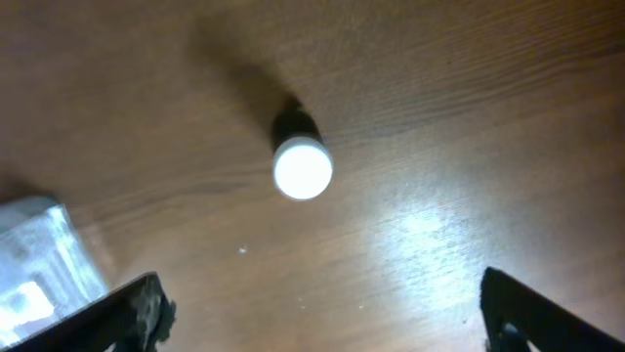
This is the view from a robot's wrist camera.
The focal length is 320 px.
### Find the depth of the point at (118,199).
From the lens, the point at (118,199) is about 27.5 cm away.

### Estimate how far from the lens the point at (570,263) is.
The distance between the lens and the point at (570,263) is 32.6 cm.

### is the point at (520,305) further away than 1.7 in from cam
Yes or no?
Yes.

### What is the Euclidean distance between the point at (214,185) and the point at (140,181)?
The estimated distance from the point at (140,181) to the point at (214,185) is 6.3 cm.

